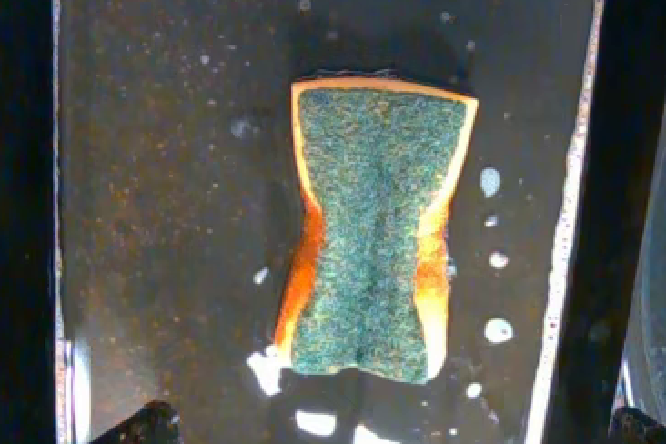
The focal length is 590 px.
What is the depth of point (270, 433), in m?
0.211
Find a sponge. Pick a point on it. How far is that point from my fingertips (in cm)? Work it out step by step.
Where the fingertips would meet: at (386, 438), depth ≈ 9.5 cm
Sponge: at (381, 128), depth ≈ 16.5 cm
Forward = object depth - fingertip depth = 16.5 - 9.5 = 7.0 cm
Right of the fingertips ≈ -0.2 cm
Down from the fingertips ≈ -6.2 cm
Straight-line distance = sqrt(forward^2 + right^2 + down^2) = sqrt(7.0^2 + (-0.2)^2 + (-6.2)^2) = 9.4 cm
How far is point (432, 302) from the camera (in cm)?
17.7
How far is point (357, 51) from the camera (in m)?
0.188
